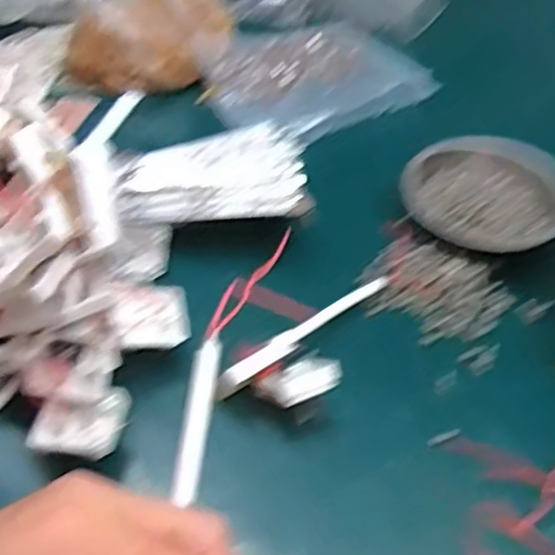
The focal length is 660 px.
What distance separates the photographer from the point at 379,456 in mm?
425

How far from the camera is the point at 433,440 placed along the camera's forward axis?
0.430m

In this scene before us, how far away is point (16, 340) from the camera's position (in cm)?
40.9

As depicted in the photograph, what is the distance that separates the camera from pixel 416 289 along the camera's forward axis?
50.7 cm

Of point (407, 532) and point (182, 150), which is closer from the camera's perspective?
point (407, 532)

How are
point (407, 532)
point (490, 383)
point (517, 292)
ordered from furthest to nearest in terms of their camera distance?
point (517, 292) > point (490, 383) > point (407, 532)

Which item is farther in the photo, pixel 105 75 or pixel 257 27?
pixel 257 27

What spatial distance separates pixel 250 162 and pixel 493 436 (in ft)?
0.852

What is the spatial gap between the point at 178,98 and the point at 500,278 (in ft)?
1.244

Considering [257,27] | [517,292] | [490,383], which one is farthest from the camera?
[257,27]

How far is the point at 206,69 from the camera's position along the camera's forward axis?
0.680 meters

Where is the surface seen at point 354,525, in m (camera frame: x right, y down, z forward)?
(0.044, 0.142, 0.393)

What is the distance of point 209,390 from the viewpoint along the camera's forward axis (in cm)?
26.6

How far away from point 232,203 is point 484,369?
0.216m

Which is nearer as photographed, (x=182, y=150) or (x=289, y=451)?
(x=289, y=451)

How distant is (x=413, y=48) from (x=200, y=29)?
9.81 inches

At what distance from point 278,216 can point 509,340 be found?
18.8 centimetres

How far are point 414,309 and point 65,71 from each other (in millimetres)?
437

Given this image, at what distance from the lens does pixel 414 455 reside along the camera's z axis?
0.426 meters

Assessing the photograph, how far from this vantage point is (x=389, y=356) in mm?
468

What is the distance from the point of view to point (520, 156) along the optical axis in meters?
0.582

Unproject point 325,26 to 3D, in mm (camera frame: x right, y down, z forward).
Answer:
(55, -291, 760)

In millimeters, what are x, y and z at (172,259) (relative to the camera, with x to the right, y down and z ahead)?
(-81, -14, 506)
